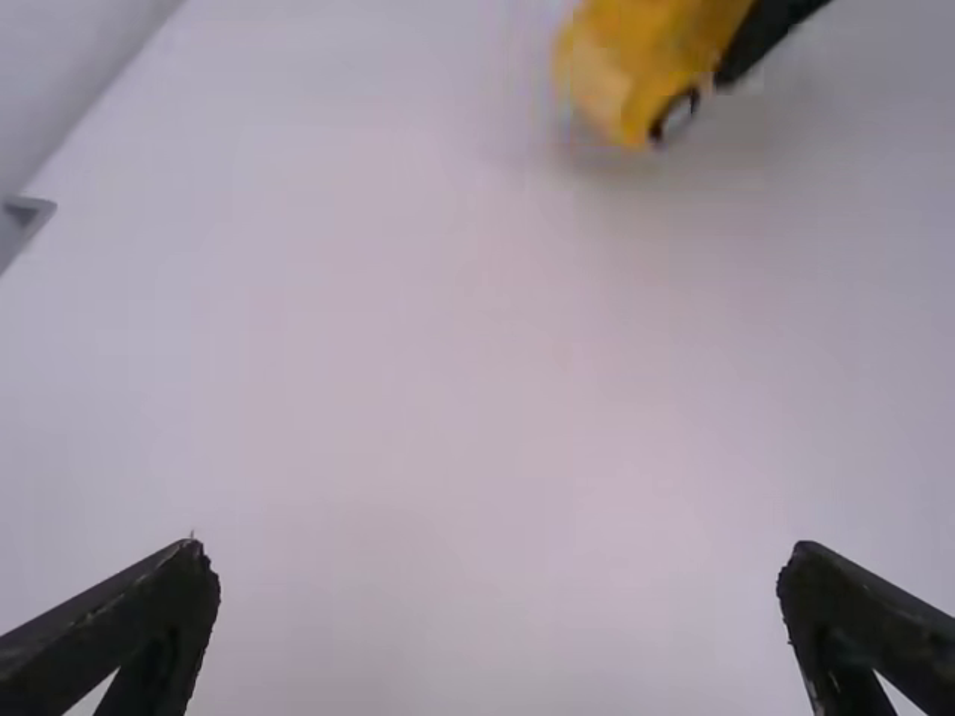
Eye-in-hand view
remaining stroke from the gripper tips to the car seen at (637, 63) - 178 mm
required vertical end effector shift to the car seen at (637, 63), wrist frame - 78 mm up
lateral correction for the car seen at (637, 63) - right
